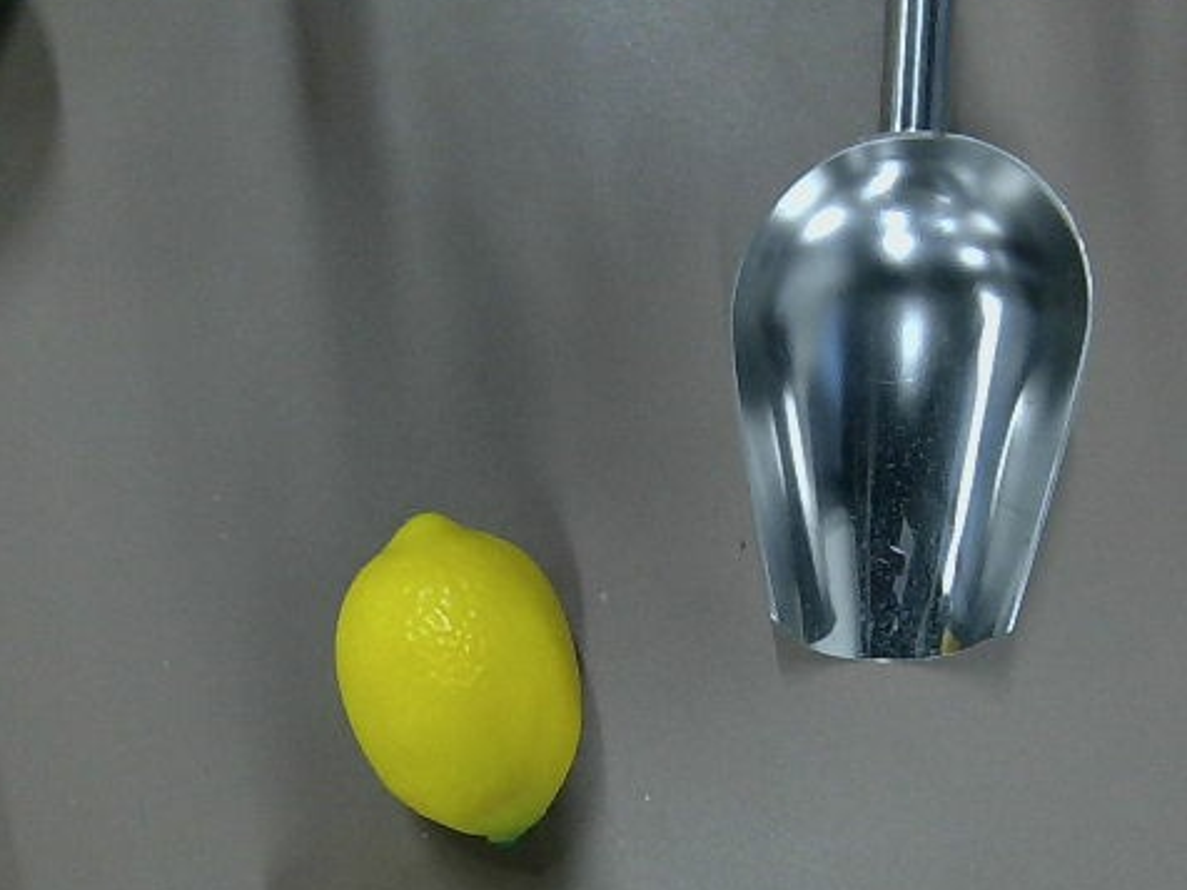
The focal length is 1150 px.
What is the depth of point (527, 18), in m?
0.355
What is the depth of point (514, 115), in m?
0.355
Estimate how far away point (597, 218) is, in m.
0.354
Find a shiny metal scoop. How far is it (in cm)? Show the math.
Pixel: (911, 305)
Endpoints: (734, 320), (1088, 320)
Size in pixels = 1088 - 734 = 354 px
True size ≈ 9.6 cm
Depth = focal length · true size / size in pixels = 1150 · 9.6 / 354 = 31.2 cm
